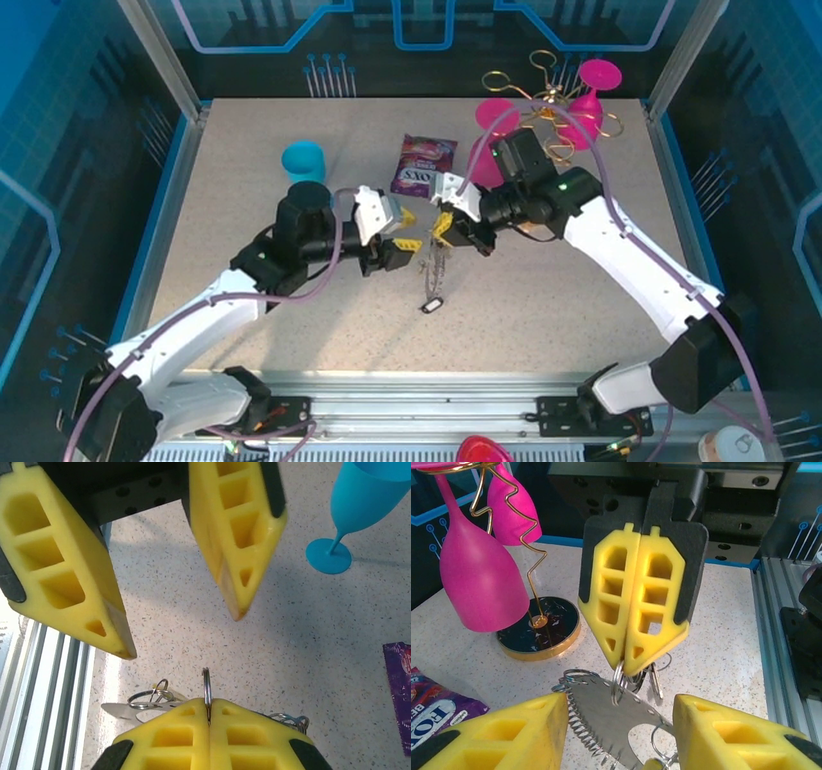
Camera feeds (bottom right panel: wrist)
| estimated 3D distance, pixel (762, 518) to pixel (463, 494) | 0.74 m |
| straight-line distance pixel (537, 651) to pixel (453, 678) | 0.14 m |
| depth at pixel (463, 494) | 0.63 m |
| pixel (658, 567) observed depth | 0.11 m |
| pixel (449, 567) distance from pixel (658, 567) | 0.22 m |
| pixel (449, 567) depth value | 0.24 m |
